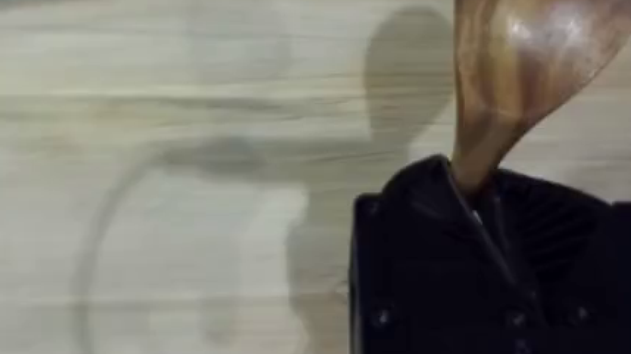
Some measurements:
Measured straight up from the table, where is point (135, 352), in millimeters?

0 millimeters

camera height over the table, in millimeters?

379 millimeters

